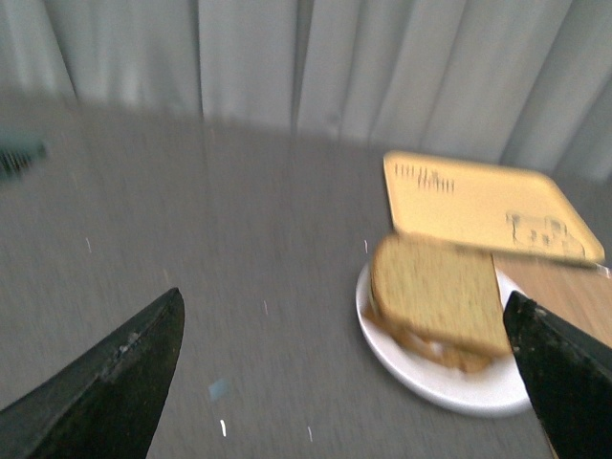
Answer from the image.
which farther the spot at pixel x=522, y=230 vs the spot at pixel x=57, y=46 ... The spot at pixel x=57, y=46.
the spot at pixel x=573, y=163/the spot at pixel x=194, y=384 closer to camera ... The spot at pixel x=194, y=384.
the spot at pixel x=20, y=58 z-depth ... 708mm.
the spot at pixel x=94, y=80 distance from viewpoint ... 731mm.
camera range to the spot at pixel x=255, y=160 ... 638mm.
